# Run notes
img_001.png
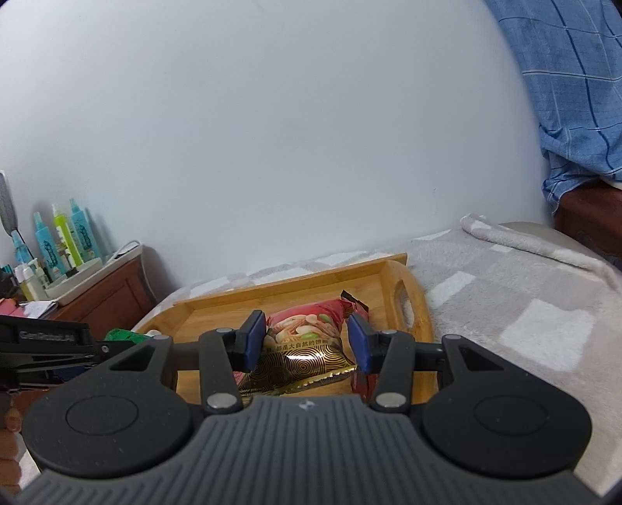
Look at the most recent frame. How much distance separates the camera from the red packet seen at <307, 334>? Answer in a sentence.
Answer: I'd say 5.2in.
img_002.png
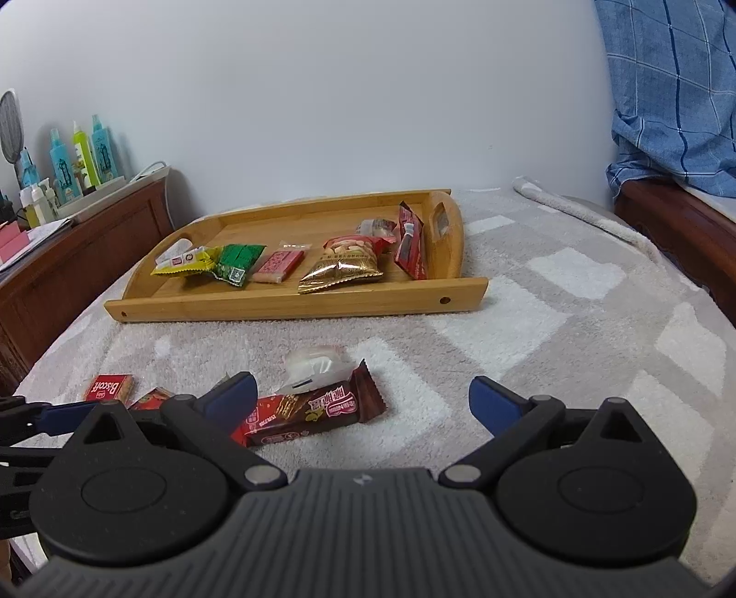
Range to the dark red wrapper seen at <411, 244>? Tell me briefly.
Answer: 11.3in from the camera.
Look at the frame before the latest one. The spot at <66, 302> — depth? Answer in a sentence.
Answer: That's 16.4in.
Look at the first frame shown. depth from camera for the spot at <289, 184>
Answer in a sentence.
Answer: The camera is 22.4in from the spot at <289, 184>.
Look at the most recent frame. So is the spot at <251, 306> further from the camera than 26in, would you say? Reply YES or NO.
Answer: NO
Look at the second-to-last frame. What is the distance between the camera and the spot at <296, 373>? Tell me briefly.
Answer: 4.8in.
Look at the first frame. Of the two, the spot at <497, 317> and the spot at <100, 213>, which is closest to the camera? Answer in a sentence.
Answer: The spot at <497, 317> is in front.
